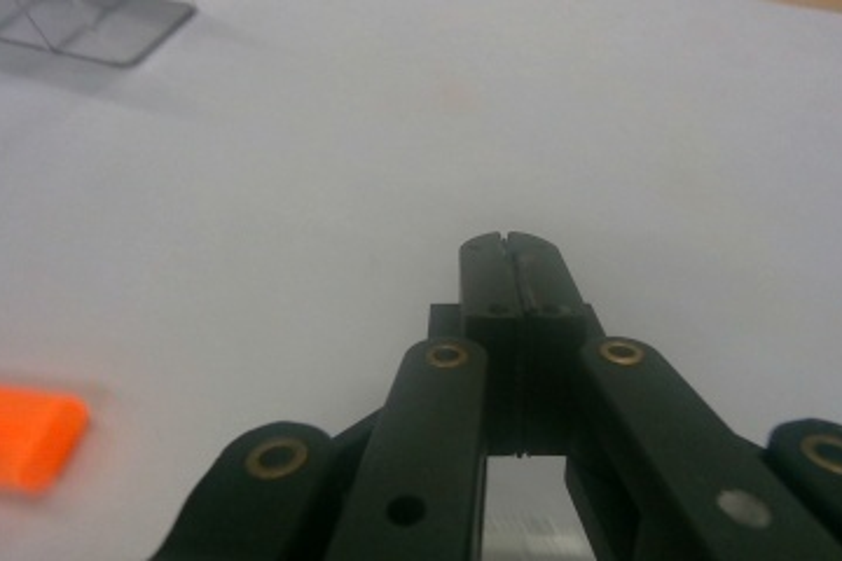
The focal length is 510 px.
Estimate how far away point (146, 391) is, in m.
0.152
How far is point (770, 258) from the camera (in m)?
0.183
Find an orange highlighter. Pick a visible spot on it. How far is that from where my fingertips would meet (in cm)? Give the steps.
Where the fingertips would meet: pixel (507, 309), depth ≈ 11.2 cm
Orange highlighter: pixel (29, 421), depth ≈ 13.1 cm
Ahead = object depth − fingertip depth = 13.1 − 11.2 = 1.9 cm
Right of the fingertips ≈ -12.2 cm
Down from the fingertips ≈ 3.0 cm
Total distance = √(ahead² + right² + down²) = √(1.9² + (-12.2)² + 3.0²) = 12.7 cm
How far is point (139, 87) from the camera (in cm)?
23.6
